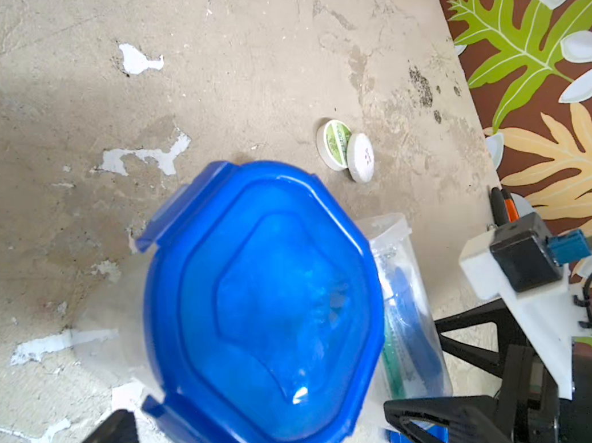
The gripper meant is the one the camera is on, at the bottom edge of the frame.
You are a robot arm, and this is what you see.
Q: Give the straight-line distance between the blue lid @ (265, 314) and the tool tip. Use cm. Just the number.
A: 2.9
